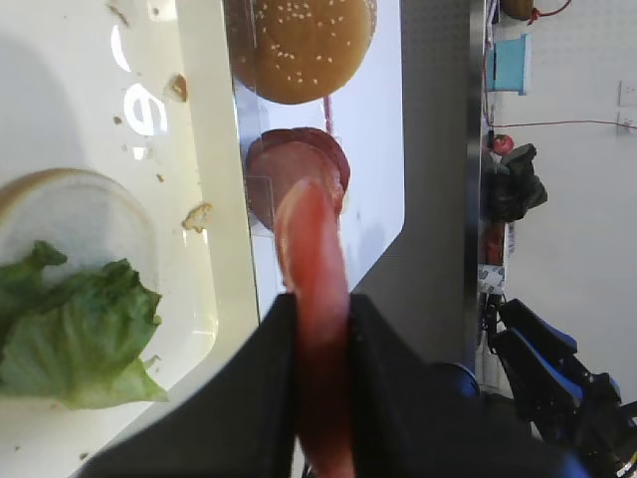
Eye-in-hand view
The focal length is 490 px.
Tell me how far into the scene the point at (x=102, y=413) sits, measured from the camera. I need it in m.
Approximately 0.225 m.
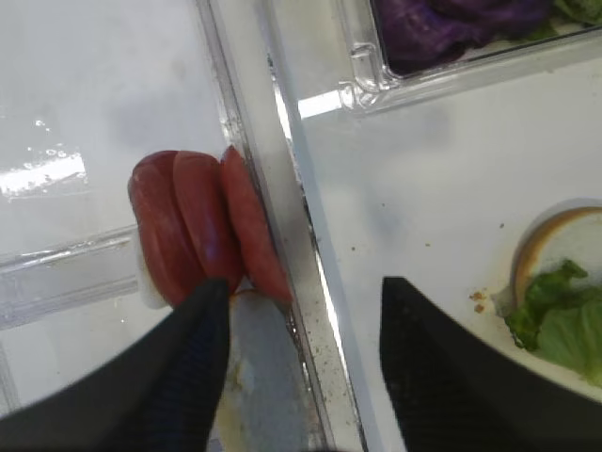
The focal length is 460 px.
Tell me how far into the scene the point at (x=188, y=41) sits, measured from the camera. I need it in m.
Approximately 0.256 m.
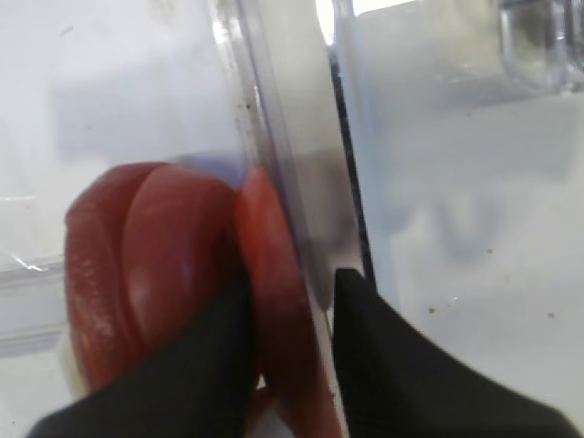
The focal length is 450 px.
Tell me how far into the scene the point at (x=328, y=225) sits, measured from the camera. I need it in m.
Approximately 0.160 m.
